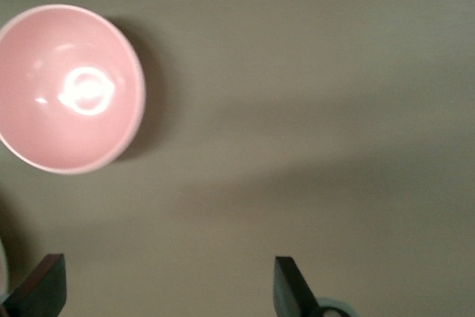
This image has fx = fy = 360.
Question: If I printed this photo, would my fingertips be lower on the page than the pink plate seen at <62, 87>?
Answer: Yes

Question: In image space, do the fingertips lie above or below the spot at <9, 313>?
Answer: Above

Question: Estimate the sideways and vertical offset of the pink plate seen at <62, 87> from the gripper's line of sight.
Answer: 0.113 m to the left, 0.084 m up

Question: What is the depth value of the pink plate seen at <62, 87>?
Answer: Roughly 0.331 m

